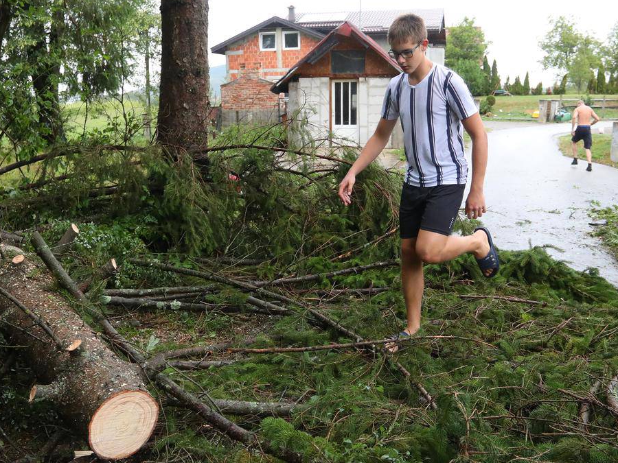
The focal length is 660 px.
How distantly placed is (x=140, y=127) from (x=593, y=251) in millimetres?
5550

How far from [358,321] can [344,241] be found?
1.63 metres

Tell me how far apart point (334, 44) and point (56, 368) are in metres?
24.3

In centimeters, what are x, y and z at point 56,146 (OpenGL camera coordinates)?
(-255, 86, -647)

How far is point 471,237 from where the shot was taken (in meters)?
5.07

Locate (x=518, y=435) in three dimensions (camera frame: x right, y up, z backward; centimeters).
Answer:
(94, -93, -306)

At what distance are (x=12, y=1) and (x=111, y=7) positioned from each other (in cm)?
642

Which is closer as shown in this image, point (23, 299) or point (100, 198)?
point (23, 299)

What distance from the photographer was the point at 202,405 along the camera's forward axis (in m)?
3.19

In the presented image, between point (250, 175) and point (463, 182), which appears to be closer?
point (463, 182)

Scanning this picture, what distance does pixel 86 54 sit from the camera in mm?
9057

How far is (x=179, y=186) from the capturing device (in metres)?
6.27

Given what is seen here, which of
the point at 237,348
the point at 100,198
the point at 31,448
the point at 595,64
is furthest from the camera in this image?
the point at 595,64

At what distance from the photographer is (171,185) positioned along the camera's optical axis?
6.24 m

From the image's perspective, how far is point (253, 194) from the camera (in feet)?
21.4

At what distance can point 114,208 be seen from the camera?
634 cm

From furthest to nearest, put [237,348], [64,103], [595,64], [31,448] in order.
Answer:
[595,64]
[64,103]
[237,348]
[31,448]

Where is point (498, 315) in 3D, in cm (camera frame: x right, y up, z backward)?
(137, -63, -503)

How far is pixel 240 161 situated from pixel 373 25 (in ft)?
120

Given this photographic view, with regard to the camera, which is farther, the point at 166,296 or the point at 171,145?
the point at 171,145

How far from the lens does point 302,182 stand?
663cm

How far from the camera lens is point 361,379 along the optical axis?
3.91 meters

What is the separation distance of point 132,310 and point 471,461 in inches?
135
